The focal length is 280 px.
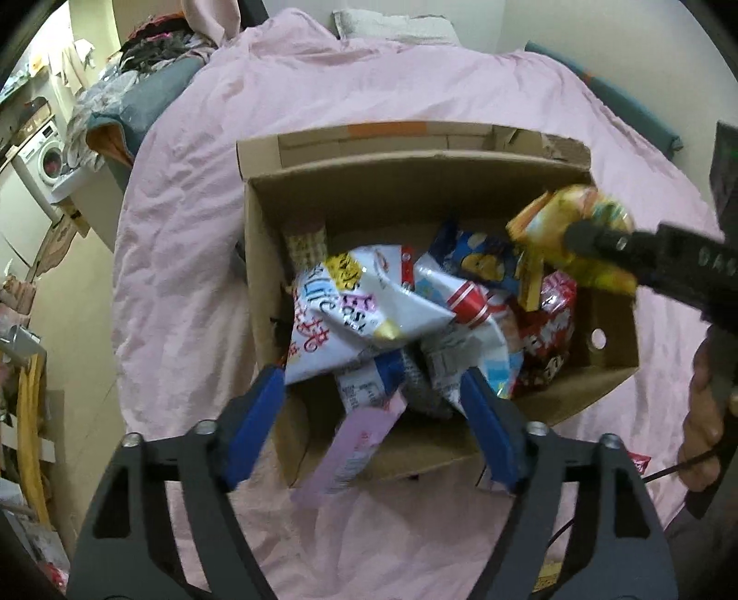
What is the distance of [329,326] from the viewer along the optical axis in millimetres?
147

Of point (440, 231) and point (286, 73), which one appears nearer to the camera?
point (440, 231)

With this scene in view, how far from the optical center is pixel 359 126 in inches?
11.62

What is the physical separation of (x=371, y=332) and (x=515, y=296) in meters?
0.118

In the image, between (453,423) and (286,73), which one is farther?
(286,73)

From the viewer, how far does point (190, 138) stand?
301mm

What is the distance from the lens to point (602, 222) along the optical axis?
4.44 inches

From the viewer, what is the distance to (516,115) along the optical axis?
0.492m

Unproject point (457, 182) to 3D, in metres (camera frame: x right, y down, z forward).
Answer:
(0.064, -0.085, 0.193)

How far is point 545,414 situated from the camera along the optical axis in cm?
15.4

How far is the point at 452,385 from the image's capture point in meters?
0.158

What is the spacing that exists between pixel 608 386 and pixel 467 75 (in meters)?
0.866

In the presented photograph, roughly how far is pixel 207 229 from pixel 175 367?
165mm

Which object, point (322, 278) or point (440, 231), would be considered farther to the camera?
point (440, 231)

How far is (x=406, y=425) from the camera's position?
0.651ft

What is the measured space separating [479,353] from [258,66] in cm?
75.2

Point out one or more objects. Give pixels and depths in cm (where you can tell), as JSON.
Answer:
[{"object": "cardboard box", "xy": [414, 184], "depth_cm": 19.0}, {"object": "pink packet", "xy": [357, 446]}, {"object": "white crumpled bag", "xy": [355, 319], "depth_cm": 14.5}, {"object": "pink bedcover", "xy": [184, 277], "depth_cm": 26.8}]

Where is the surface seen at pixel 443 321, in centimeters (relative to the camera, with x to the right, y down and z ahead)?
(3.8, 1.3, 14.5)
